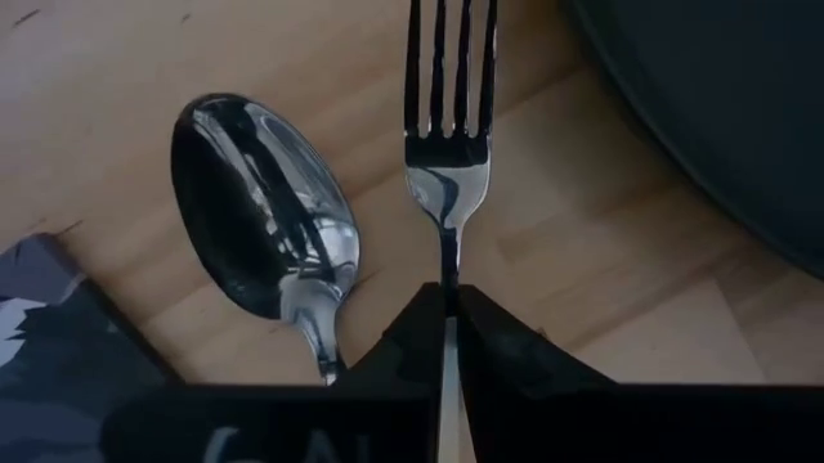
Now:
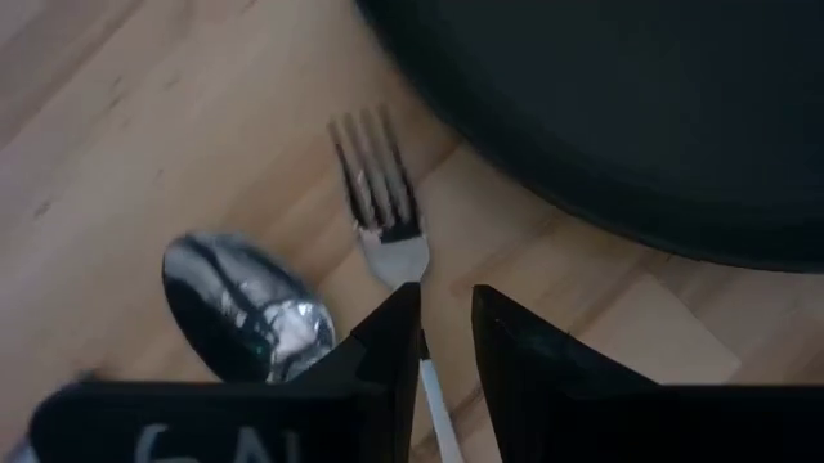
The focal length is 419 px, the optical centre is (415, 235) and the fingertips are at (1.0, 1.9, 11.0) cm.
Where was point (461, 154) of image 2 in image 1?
[570, 87]
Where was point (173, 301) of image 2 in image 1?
[178, 175]
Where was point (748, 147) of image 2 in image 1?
out of view
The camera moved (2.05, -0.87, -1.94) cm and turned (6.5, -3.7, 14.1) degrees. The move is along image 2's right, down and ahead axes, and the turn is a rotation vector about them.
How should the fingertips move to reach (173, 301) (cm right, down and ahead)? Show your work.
Match in image 1: (178, 175)
Lens distortion: small
With the camera's turn undone = (178, 175) rotated by (-6.5, 3.7, -14.1) degrees = (211, 278)
Shift in x = 211 - 173 = 38 px
Pixels from centre = 211 - 415 = -204 px
Depth = (focal length * move right - pixels from centre * move ahead) / shift = (419 * 2.05 - (-204) * (-1.94)) / 38 = (858.95 - 395.76) / 38 = 463.19 / 38 = 12.2 cm
Right of the camera = (x - centre x) * depth / focal length = (173 - 415) * 12.2 / 419 = -7.0 cm
Down from the camera = (y - centre y) * depth / focal length = (301 - 235) * 12.2 / 419 = 1.9 cm
Offset = (right, down, depth) - fingertips = (-7.0, 1.9, 12.2) - (1.0, 1.9, 11.0) = (-8.0, 0.0, 1.2) cm
Would closing now pinch that exact spot? no
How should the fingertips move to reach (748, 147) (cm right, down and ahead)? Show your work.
Match in image 1: out of view, so can't triangulate
Depth by eye: about 12.1 cm
Right of the camera: about 9.8 cm
Down from the camera: about -2.6 cm
Offset = (right, down, depth) - fingertips = (9.8, -2.6, 12.1) - (1.0, 1.9, 11.0) = (8.8, -4.5, 1.1) cm
Would closing now pinch that exact spot? no
